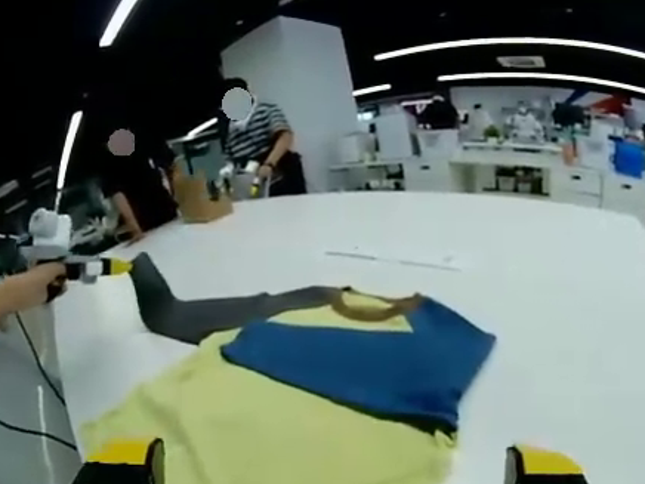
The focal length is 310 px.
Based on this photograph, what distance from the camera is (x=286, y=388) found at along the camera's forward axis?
295mm

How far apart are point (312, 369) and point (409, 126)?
2.506m

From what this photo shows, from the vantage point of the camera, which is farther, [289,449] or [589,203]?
[589,203]

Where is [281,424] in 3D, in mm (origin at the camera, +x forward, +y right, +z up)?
(249, -38, -164)

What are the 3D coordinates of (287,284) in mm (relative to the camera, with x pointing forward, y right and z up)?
(549, -62, -76)

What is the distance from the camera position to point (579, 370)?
0.219 meters

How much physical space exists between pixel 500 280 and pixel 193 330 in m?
0.487

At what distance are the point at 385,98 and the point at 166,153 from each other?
4933mm

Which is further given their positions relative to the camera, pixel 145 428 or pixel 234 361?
pixel 234 361

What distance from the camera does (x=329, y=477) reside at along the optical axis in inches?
7.38

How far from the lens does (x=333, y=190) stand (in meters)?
3.175

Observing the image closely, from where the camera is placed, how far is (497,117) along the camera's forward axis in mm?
5159

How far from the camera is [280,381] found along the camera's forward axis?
0.307 metres

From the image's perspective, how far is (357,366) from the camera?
303mm

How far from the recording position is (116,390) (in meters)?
0.330

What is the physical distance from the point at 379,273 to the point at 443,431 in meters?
0.336

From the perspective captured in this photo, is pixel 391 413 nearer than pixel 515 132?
Yes

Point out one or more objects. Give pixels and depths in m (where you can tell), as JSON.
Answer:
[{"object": "garment", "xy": [283, 424], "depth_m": 0.249}, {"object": "white worktop", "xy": [608, 364]}]
